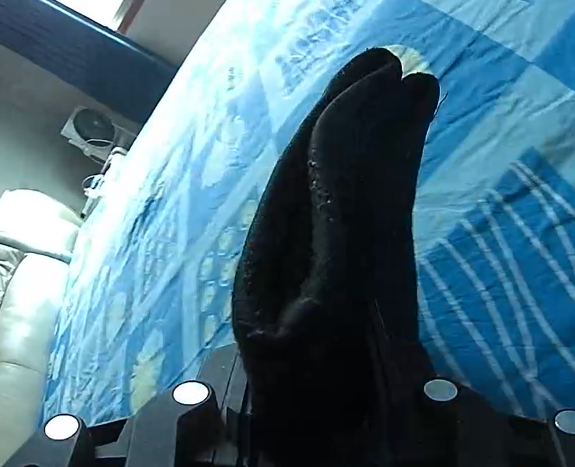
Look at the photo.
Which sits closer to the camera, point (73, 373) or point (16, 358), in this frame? point (73, 373)
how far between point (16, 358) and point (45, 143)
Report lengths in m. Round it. 1.8 meters
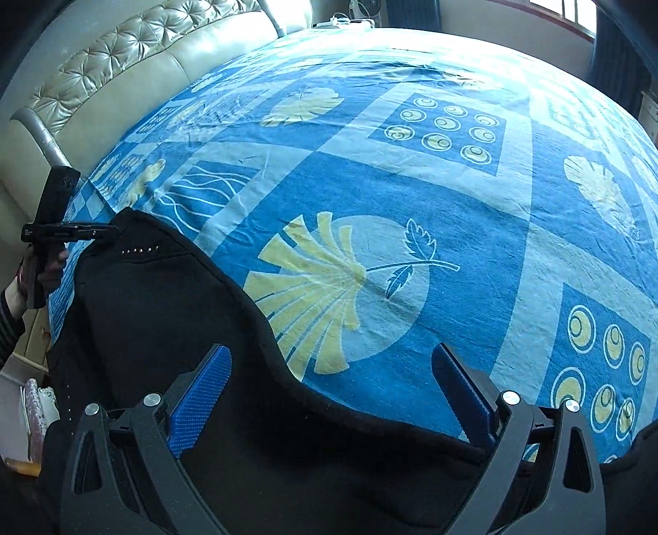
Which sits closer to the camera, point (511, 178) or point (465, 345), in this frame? point (465, 345)
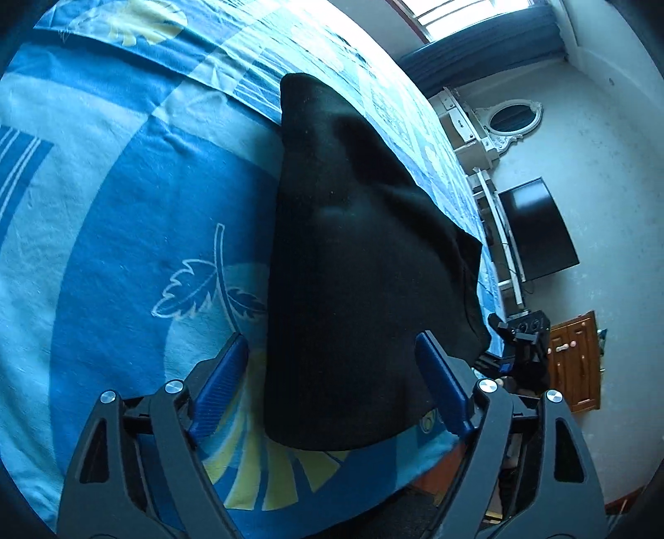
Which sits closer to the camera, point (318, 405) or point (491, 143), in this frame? point (318, 405)
